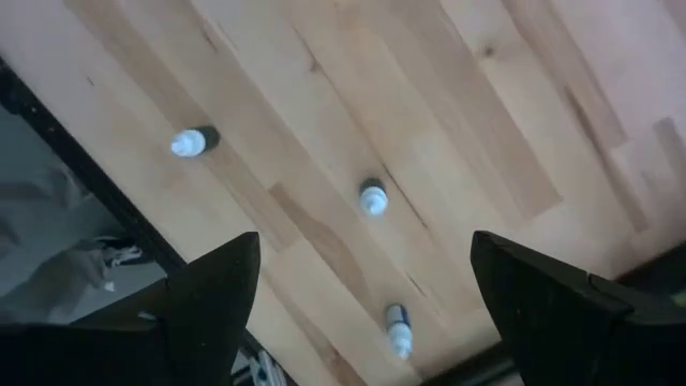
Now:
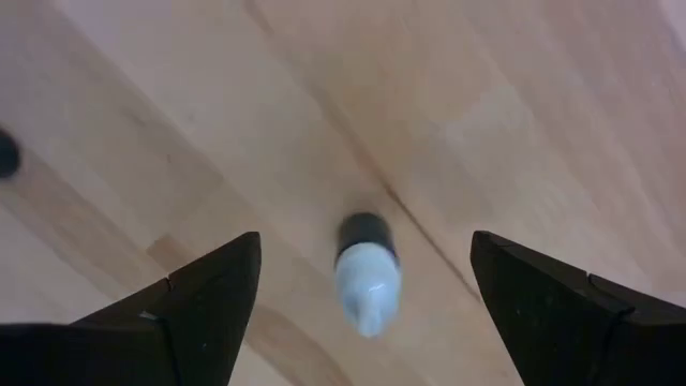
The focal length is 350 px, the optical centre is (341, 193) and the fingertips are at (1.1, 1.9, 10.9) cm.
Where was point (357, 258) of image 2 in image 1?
[367, 197]
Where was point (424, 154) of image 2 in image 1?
[402, 152]
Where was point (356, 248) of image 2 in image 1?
[368, 192]
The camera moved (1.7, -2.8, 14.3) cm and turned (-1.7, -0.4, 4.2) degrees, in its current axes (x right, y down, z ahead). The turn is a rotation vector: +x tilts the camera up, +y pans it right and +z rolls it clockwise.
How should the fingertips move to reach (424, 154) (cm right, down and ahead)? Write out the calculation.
Match in image 1: (402, 152)
Lens distortion: small, but the shift is too small to rely on once the turn is undone
Depth ~ 11.3 cm
Right of the camera = (x - centre x) * depth / focal length = (424 - 341) * 11.3 / 350 = 2.7 cm
Down from the camera = (y - centre y) * depth / focal length = (154 - 193) * 11.3 / 350 = -1.3 cm
From the fingertips = (right, down, depth) - fingertips = (2.7, -1.3, 11.3) - (1.1, 1.9, 10.9) = (1.6, -3.2, 0.4) cm
Would closing now pinch that exact spot? no
